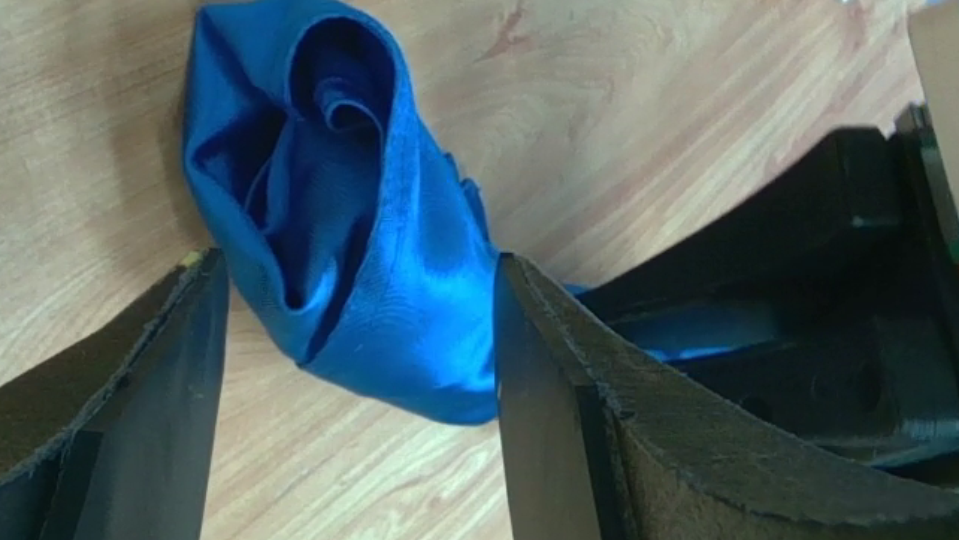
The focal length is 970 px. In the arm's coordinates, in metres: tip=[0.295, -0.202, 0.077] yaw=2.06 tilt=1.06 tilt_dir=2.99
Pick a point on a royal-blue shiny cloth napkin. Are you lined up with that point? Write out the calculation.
Royal-blue shiny cloth napkin: pixel (341, 208)
Spot straight below the gripper: (107, 223)
Error right in the image: about 0.027 m
Error up in the image: about 0.005 m
Image right, in the arm's axes = (cos(yaw), sin(yaw)) = (cos(2.06), sin(2.06)) = (-0.470, 0.883)
Image up, in the arm's axes = (-sin(yaw), cos(yaw)) = (-0.883, -0.470)
Move = error right * image right + error up * image up = 0.027 * (-0.470, 0.883) + 0.005 * (-0.883, -0.470) = (-0.017, 0.021) m
New position = tip + move = (0.295, -0.202) + (-0.017, 0.021) = (0.278, -0.181) m
Length of the move = sqrt((-0.017)^2 + 0.021^2) = 0.027 m
Lined up (within 0.02 m)? 0.027 >= 0.02, so no
